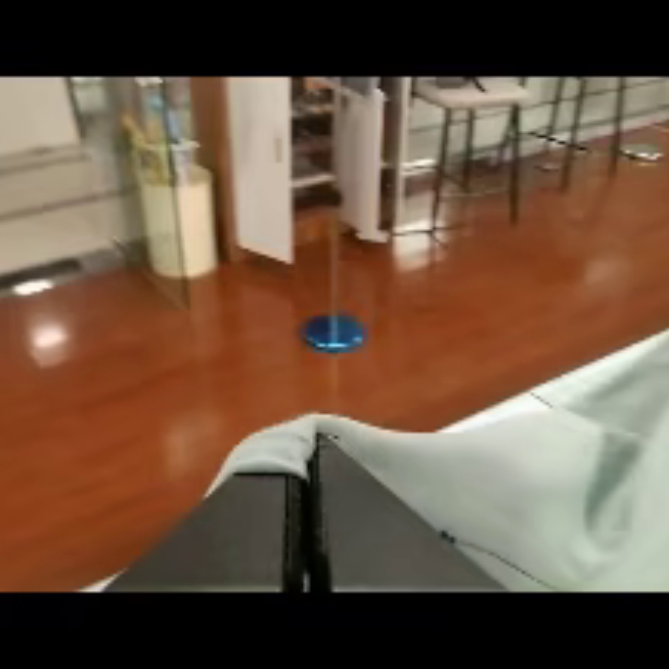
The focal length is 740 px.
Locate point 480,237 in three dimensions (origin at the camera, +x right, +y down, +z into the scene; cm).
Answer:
(69.7, -46.3, 355.6)

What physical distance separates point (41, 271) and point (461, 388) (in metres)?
1.85

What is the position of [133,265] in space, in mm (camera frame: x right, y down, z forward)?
(-906, -312, 3306)

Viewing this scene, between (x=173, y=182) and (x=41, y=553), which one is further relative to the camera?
(x=173, y=182)

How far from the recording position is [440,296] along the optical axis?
3054 millimetres

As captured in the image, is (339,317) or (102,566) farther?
(339,317)

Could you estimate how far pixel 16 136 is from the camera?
2891 millimetres

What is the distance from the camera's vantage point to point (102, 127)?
3.08 meters

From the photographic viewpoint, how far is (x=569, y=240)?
3.53 metres

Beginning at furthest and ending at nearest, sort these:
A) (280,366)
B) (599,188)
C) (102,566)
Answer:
(599,188)
(280,366)
(102,566)

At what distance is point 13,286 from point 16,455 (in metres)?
1.12

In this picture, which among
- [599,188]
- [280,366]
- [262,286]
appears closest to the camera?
[280,366]

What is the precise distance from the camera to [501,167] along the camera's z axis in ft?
14.29

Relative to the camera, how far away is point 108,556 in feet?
5.96

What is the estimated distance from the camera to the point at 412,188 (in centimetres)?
405.0

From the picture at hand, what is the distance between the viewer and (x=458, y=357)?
2656 millimetres

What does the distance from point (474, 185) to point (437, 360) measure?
70.30 inches

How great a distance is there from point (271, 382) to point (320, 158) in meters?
1.38

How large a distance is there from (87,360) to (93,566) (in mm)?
982

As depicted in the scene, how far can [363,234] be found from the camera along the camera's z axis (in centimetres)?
349.8

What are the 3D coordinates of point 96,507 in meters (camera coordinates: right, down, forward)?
(-0.641, 0.468, 1.961)

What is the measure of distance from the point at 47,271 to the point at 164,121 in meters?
0.85

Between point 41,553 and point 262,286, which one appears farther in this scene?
point 262,286
